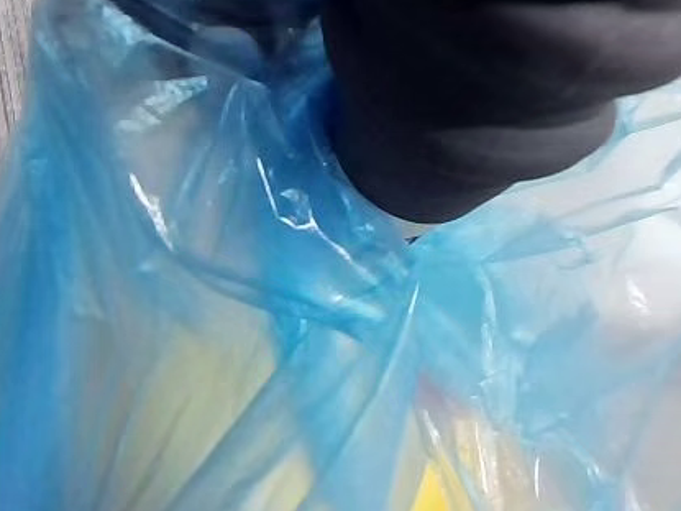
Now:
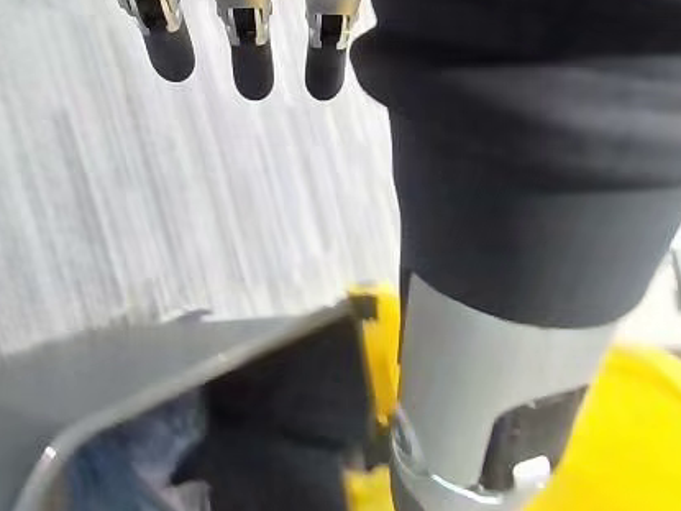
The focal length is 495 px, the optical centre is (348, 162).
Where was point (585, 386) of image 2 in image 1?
moved
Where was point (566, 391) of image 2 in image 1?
moved
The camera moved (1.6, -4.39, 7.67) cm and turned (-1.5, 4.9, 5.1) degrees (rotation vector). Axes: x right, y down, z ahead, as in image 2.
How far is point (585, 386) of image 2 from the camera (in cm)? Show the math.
In image 1: it moved, so can't triangulate
Depth: about 8.9 cm
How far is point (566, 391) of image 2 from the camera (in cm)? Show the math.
In image 1: it moved, so can't triangulate
Depth: about 8.7 cm
